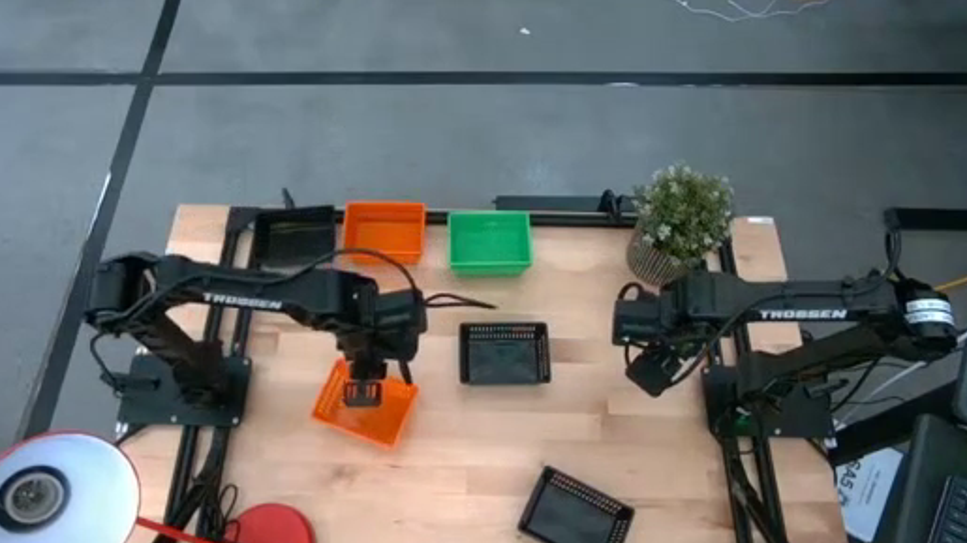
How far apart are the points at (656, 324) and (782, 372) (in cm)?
23.6
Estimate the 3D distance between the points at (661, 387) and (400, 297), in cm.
40.6
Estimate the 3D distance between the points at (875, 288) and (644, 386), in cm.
32.2
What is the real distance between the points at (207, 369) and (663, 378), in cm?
68.0
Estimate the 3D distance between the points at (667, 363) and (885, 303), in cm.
30.5
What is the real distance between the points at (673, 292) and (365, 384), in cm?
45.1
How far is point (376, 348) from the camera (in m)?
0.864
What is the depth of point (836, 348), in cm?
79.0
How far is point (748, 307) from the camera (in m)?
0.706
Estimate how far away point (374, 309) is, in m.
0.797
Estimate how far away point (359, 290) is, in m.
0.802
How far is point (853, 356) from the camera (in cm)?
76.8
